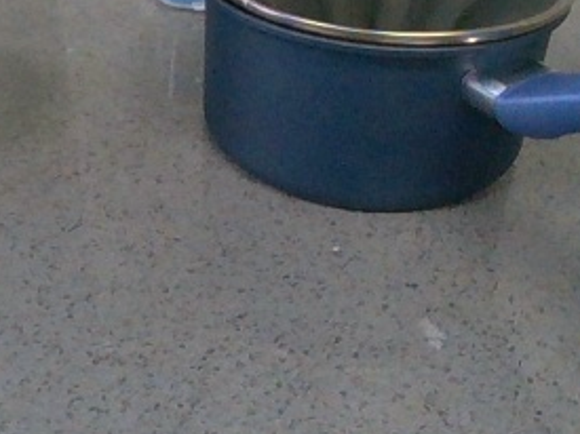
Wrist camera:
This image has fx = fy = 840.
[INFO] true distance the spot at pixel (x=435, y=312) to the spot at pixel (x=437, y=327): 0.8 centimetres
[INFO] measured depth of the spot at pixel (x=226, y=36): 37.0 centimetres
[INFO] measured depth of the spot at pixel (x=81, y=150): 40.7 centimetres
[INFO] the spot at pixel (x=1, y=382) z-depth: 29.0 centimetres
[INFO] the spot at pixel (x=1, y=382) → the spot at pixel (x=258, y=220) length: 13.5 centimetres
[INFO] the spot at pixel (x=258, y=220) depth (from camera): 37.6 centimetres
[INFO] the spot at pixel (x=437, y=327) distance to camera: 33.3 centimetres
